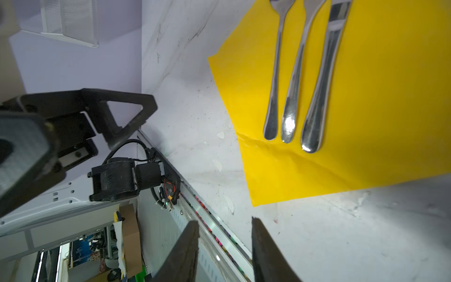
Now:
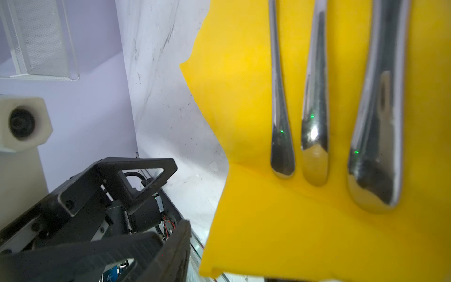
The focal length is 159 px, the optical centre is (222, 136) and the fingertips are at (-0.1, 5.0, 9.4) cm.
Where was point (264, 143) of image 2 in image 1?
[261, 122]
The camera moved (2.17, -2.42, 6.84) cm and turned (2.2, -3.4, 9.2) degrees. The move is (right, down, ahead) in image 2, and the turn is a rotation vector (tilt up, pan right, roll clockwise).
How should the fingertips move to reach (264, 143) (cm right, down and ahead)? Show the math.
Match in image 1: (261, 122)
Lens distortion: small, but non-square pixels can throw off triangulation
Estimated depth ≈ 11.1 cm
Right of the camera = (x - centre x) · depth / focal length = (264 - 222) · 11.1 / 159 = 2.9 cm
Down from the camera = (y - centre y) · depth / focal length = (143 - 136) · 11.1 / 159 = 0.5 cm
From the fingertips = (right, down, depth) - fingertips = (2.9, 0.5, 11.1) - (-0.1, 5.0, 9.4) = (3.0, -4.5, 1.7) cm
Between the fingers? no
